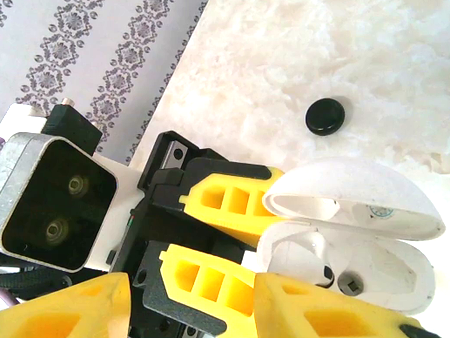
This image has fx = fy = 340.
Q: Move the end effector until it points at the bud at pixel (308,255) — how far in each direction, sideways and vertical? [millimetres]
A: right by 35 mm and up by 2 mm
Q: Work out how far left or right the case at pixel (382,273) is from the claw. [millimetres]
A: right by 53 mm
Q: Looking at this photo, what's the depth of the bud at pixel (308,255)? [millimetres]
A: 103 mm
